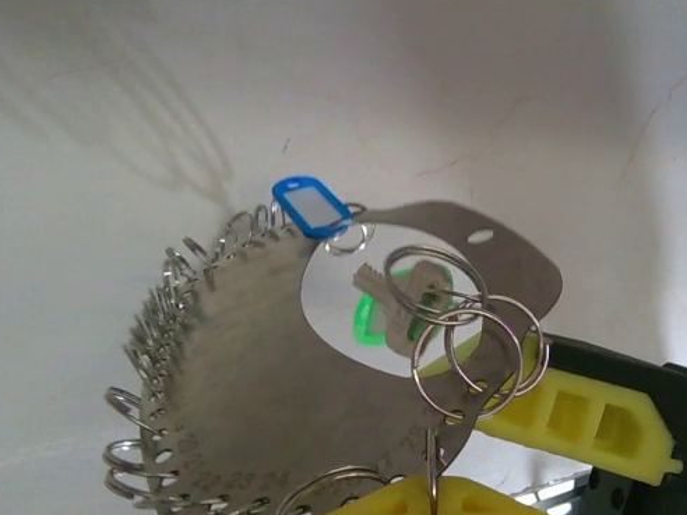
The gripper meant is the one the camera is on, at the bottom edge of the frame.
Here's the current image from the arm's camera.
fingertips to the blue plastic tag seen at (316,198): left 57 millimeters, then up 1 millimeter, then forward 193 millimeters
